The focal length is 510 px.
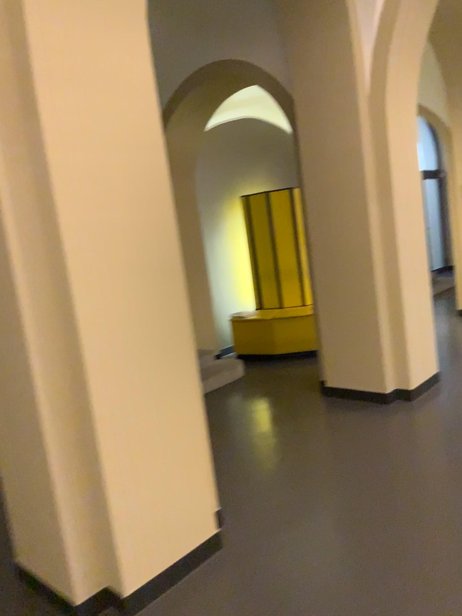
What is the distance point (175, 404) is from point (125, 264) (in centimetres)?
65

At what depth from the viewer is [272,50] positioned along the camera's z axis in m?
4.38

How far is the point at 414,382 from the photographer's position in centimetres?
402

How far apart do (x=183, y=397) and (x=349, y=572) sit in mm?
998

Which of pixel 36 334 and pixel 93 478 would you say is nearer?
pixel 36 334

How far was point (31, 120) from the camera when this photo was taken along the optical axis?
6.22 ft

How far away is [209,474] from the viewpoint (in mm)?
2361

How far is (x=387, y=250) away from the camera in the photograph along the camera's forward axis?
387 centimetres

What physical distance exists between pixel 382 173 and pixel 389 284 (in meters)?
0.83

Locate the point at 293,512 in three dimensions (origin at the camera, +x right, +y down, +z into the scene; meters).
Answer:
(0.33, 1.08, 2.62)

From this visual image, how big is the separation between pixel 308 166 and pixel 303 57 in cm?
81

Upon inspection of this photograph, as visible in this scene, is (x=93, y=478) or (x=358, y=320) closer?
(x=93, y=478)

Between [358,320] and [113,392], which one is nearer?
[113,392]

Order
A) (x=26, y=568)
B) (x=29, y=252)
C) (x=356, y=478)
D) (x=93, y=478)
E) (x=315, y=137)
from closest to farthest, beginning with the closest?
1. (x=29, y=252)
2. (x=93, y=478)
3. (x=26, y=568)
4. (x=356, y=478)
5. (x=315, y=137)

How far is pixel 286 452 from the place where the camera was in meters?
3.35

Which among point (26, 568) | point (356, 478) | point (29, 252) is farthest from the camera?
point (356, 478)

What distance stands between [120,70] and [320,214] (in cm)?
236

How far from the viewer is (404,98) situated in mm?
3762

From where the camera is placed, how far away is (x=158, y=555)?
214cm

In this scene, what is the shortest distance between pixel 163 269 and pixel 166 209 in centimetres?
26

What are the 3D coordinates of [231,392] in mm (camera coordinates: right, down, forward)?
(10, 863, 4871)

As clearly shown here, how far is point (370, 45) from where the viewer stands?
364 centimetres

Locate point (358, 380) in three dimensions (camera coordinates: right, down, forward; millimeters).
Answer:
(1038, 637, 4141)
